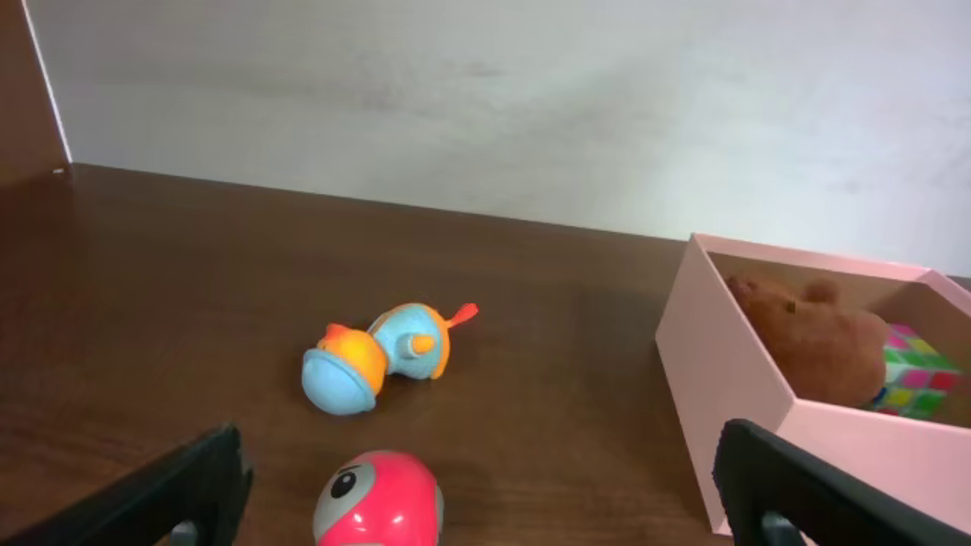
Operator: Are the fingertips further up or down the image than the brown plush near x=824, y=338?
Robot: In the image, the fingertips appear further down.
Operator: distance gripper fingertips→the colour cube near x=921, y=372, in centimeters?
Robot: Looks like 39.3 cm.
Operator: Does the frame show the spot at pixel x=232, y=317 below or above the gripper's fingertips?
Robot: In the frame, the spot at pixel x=232, y=317 is above the gripper's fingertips.
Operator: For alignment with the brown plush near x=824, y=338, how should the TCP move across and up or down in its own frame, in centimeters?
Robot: Shift 22.5 cm to the right and 10.9 cm down.
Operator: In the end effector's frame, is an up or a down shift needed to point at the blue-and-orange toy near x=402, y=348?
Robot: Move down.
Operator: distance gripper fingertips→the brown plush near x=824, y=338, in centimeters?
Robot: Looks like 32.2 cm.
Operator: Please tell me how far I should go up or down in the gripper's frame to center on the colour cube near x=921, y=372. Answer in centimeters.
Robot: For the arm to point straight at the colour cube near x=921, y=372, its up/down shift in the gripper's frame is 13.9 cm down.
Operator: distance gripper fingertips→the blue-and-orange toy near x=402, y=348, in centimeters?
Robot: Looks like 24.2 cm.
